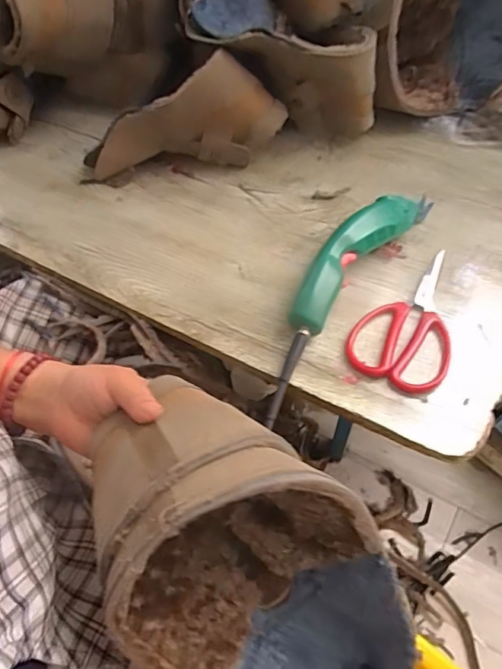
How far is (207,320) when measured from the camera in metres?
0.535

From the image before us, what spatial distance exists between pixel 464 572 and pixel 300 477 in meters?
0.756

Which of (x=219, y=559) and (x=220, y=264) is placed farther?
(x=220, y=264)

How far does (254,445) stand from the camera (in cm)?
31.4

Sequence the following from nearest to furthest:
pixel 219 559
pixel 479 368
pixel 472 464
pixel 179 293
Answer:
pixel 219 559, pixel 479 368, pixel 179 293, pixel 472 464

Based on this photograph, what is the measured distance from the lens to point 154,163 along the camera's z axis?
2.282 ft

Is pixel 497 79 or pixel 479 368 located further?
pixel 497 79

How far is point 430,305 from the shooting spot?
1.749ft

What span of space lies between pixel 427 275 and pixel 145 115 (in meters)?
0.369

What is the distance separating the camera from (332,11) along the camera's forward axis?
0.676 meters

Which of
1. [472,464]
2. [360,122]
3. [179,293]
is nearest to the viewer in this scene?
[179,293]

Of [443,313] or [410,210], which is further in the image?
[410,210]

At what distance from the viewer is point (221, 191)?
66.0cm

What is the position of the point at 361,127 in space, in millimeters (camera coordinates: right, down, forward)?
(145, -269, 680)

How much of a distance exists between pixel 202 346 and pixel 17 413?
19.1 centimetres

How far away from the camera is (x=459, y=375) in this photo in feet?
1.586

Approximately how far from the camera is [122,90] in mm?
697

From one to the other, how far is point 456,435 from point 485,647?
23.66 inches

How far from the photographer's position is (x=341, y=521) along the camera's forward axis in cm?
31.4

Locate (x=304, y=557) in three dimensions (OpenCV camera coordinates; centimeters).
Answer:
(3.7, 15.5, 34.0)

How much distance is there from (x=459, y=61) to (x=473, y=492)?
0.727m

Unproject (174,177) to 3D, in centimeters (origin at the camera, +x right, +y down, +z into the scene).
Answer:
(-10.0, -20.5, 68.0)
